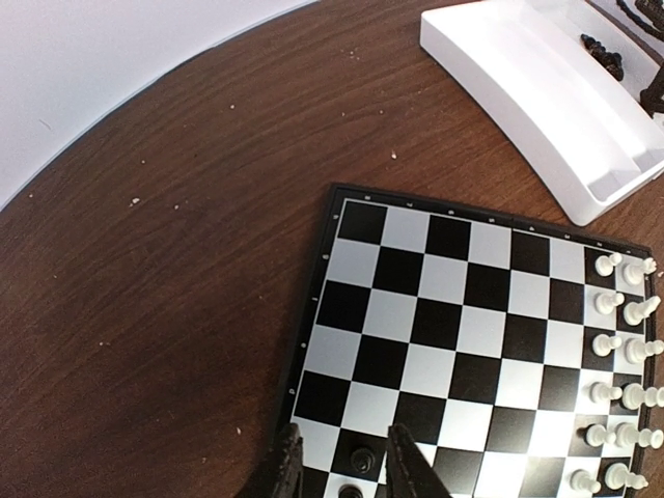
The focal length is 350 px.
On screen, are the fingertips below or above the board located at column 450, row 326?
Below.
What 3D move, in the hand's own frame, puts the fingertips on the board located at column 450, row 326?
Right 7.0 centimeters; down 4.4 centimeters; forward 12.0 centimeters.
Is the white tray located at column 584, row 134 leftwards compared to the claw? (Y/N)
N.
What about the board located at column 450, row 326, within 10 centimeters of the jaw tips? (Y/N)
N.
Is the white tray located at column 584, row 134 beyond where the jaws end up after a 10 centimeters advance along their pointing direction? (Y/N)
Y.
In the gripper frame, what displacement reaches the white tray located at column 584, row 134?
Right 24.0 centimeters; up 8.7 centimeters; forward 24.3 centimeters.
